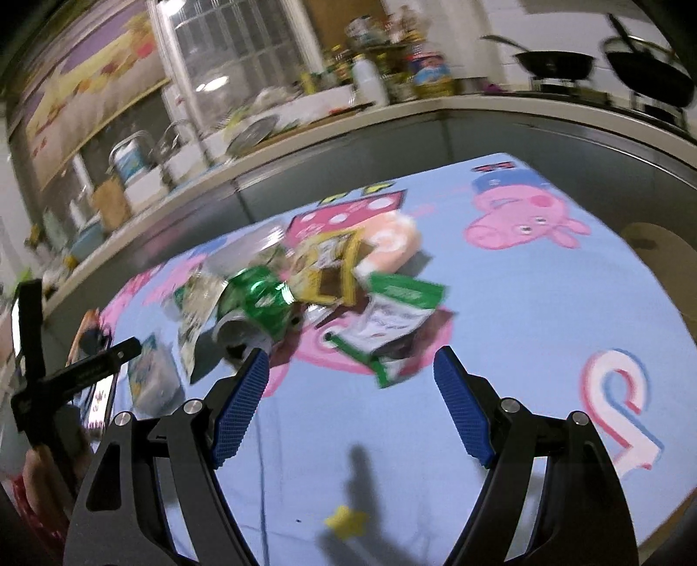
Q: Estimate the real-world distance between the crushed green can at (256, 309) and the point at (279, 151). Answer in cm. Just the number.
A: 64.3
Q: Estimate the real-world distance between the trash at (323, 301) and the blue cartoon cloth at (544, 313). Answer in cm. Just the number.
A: 20.4
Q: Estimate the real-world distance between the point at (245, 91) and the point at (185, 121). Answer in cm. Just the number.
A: 38.4
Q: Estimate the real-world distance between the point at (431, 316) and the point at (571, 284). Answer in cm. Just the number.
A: 14.6
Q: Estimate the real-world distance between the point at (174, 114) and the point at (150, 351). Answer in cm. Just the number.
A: 131.8
